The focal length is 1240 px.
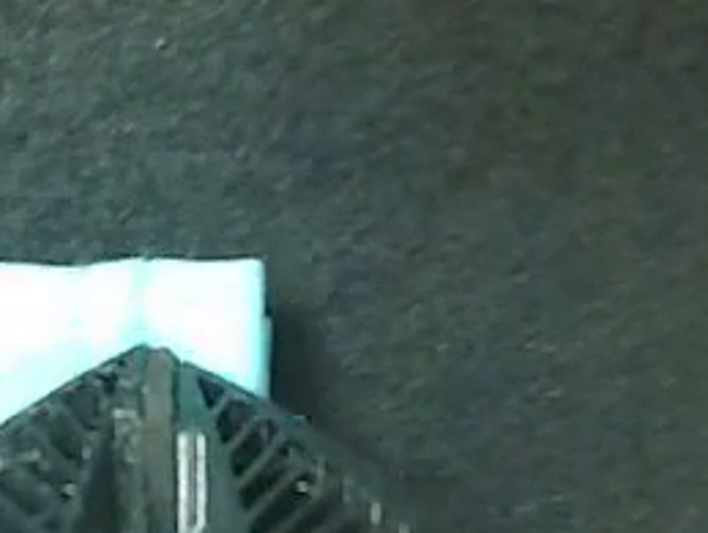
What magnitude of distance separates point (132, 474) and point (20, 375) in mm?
21

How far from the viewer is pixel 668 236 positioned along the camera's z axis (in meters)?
0.143

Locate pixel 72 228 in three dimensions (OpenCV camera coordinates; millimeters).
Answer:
(-32, -4, 141)

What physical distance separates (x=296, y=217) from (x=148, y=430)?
0.032 m

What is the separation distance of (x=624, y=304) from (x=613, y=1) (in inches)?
1.34

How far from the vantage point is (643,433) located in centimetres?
15.0

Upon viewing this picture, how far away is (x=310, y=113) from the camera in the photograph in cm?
13.8

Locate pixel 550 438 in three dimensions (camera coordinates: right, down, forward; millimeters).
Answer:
(22, 20, 150)

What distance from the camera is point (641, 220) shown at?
14.3 centimetres

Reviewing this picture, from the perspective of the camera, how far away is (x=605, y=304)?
145 mm

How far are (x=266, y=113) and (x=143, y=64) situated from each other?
15mm

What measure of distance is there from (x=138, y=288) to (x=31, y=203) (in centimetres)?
1.6

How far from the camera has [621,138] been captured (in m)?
0.140

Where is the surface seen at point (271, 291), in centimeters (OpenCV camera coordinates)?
(-0.9, 0.3, 14.4)

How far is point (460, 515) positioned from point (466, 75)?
0.052 m

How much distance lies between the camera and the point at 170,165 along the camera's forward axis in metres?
0.139

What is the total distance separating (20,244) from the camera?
0.141 meters

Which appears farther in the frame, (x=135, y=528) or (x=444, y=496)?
(x=444, y=496)

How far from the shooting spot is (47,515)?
0.105m
